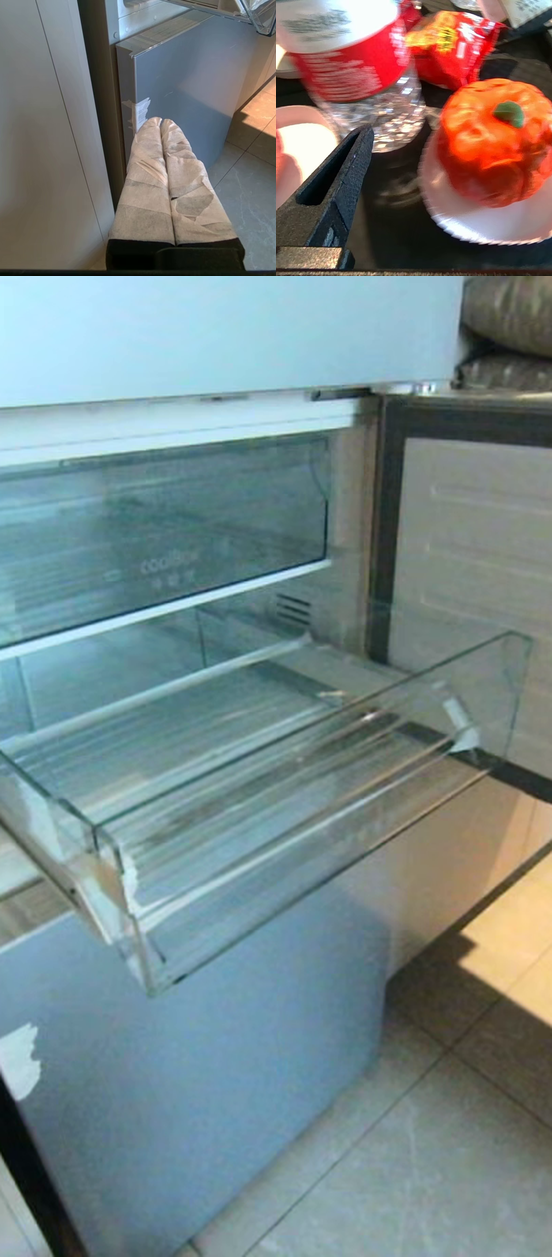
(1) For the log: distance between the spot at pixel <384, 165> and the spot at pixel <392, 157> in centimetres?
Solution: about 0.9 cm
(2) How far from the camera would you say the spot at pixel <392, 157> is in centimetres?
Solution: about 20.2 cm
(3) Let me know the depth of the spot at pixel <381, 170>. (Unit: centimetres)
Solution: about 19.8 cm
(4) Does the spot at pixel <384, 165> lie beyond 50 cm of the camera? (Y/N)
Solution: N
